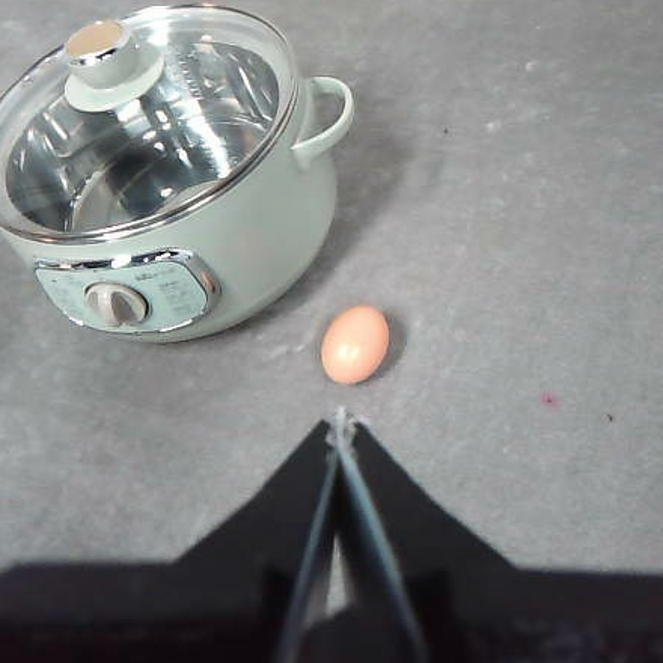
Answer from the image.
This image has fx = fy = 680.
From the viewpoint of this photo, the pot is 0.422 meters away.
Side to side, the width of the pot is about 0.236 meters.
